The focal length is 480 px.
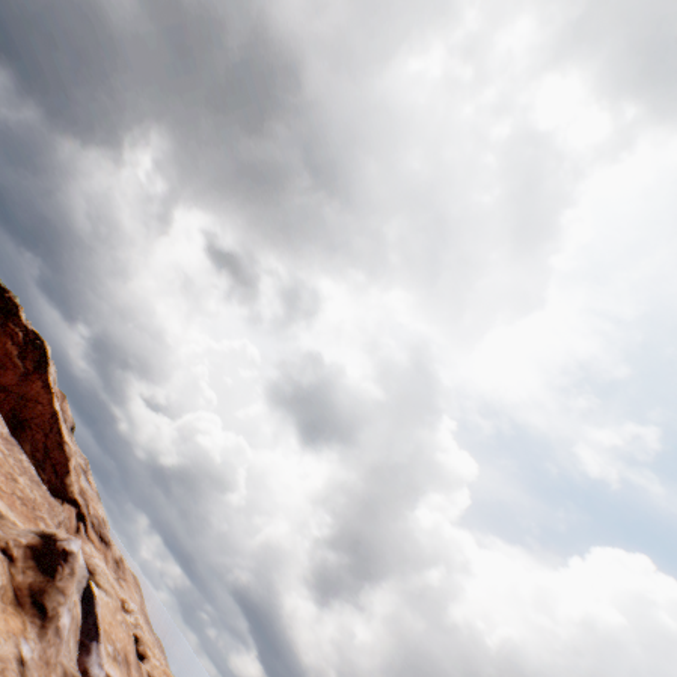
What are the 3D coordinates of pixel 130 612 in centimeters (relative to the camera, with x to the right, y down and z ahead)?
(-1957, 2531, 4273)

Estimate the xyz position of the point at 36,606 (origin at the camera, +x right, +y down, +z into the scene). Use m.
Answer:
(-13.28, 11.68, 19.87)

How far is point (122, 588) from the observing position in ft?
174

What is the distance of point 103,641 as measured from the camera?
2753 centimetres

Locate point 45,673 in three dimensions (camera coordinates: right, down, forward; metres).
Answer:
(-12.10, 13.67, 18.64)

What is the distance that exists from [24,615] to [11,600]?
37.4 inches

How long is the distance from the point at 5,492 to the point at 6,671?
46.5 feet

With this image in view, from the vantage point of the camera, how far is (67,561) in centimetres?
2243

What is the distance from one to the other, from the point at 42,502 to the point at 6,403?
1893cm

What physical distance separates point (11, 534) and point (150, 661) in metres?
25.3

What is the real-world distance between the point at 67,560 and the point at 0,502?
242 inches

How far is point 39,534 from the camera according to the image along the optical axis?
2261 centimetres

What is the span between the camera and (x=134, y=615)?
42.7 metres

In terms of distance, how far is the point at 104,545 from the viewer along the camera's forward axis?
5310 centimetres

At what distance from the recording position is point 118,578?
53.6 metres

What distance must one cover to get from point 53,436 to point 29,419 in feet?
9.72

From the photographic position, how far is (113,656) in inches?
1104

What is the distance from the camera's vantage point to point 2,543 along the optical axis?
20310 millimetres
